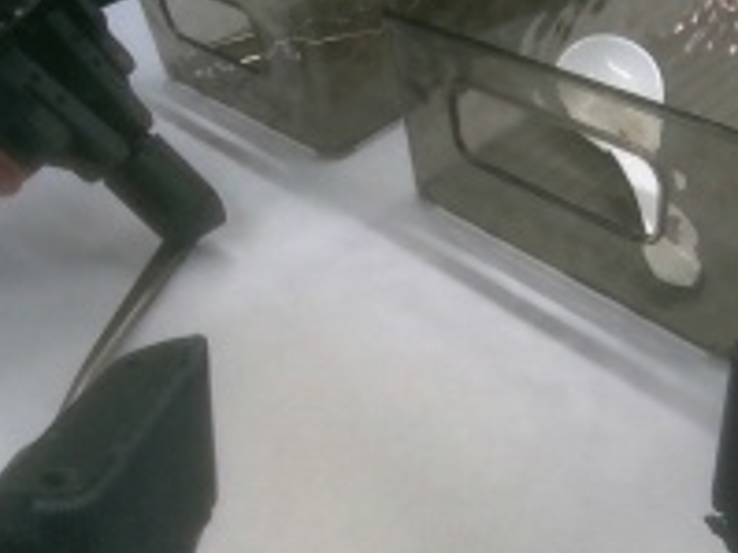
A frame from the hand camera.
Tell me: the surface at (443, 1) or the surface at (695, 443), which is nearer the camera? That's the surface at (695, 443).
Tell me: the surface at (432, 536) or the surface at (57, 380), which is nearer the camera? That's the surface at (432, 536).
Tell me: the surface at (424, 321) or the surface at (357, 205), which is nearer the camera? That's the surface at (424, 321).
